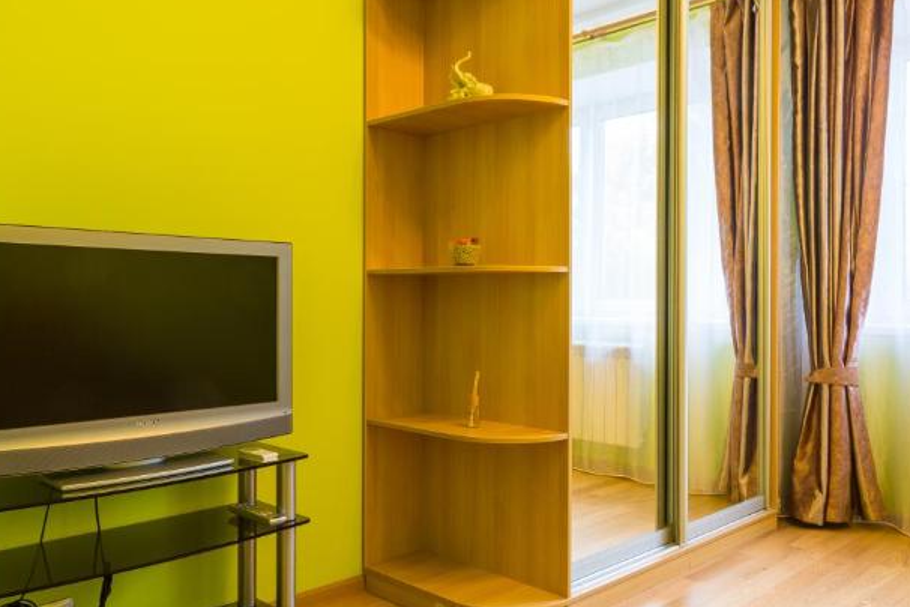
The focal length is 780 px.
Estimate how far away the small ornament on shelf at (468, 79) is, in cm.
243.6
